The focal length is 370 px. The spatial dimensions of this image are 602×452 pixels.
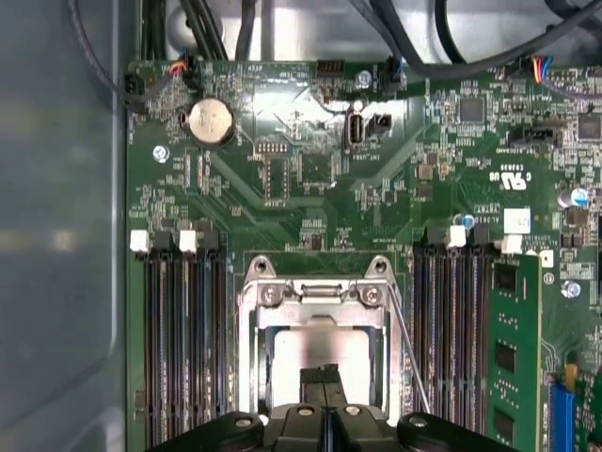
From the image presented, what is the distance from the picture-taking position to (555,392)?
0.571ft

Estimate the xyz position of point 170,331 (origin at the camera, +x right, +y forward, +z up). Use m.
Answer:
(-0.059, 0.170, -0.047)

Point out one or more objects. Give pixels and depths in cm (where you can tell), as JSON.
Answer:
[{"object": "thin wire locking lever", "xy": [407, 343]}, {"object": "green memory card", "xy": [508, 357], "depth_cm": 15.7}, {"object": "silver cpu cover", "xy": [320, 314], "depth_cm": 16.8}]

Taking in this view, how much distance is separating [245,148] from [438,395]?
0.15m

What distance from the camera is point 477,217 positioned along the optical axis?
6.96 inches

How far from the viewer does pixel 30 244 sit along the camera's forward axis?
0.11 meters

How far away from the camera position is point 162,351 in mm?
172

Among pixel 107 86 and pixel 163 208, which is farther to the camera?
pixel 163 208

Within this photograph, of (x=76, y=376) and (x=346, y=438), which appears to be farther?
(x=76, y=376)

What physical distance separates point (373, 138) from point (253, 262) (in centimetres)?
8.0

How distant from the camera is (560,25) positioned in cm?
16.1

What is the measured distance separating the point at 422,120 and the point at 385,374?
120 millimetres

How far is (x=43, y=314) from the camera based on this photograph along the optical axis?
119 mm

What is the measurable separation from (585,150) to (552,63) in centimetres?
4.9

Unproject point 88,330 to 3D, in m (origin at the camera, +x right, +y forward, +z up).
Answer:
(-0.083, 0.146, -0.039)

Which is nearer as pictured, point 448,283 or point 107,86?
point 107,86

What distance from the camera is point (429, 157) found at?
0.575 feet

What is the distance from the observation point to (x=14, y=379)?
0.351 feet
